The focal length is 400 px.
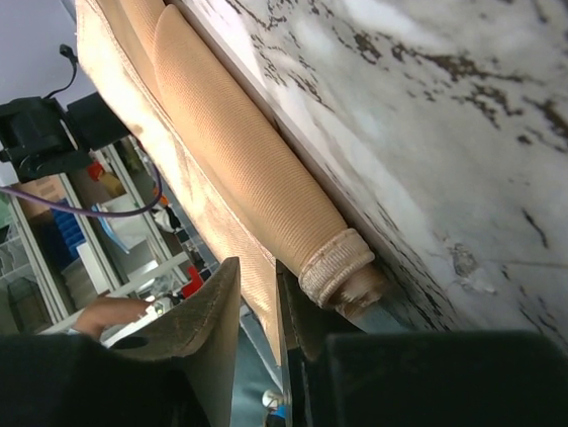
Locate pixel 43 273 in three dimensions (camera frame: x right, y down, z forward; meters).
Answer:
(-1.332, 0.333, 2.152)

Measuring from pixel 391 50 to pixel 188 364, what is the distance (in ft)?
0.199

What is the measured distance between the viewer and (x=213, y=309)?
0.097m

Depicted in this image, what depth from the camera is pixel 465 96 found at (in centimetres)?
4.3

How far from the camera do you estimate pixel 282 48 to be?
0.072 m

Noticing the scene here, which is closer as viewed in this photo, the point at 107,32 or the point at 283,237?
the point at 283,237

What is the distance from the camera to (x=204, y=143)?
10.6 centimetres

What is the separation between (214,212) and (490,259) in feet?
0.552

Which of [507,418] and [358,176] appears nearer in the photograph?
[507,418]

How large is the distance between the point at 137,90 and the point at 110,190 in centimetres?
249.4

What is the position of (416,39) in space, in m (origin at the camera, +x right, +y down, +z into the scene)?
(0.015, -0.019, 0.044)

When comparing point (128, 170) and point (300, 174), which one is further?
point (128, 170)

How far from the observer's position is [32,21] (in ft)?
2.040

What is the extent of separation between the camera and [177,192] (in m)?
0.241

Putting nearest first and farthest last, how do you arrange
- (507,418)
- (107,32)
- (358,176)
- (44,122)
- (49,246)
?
(507,418)
(358,176)
(107,32)
(44,122)
(49,246)

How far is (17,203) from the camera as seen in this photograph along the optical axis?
2.368 meters

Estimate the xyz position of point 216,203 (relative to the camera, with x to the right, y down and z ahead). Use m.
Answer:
(-0.035, -0.005, 0.204)

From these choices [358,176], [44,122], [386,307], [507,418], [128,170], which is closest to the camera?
[507,418]

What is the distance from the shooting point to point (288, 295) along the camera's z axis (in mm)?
103

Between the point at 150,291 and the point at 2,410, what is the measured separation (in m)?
2.583

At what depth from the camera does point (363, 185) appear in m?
0.073
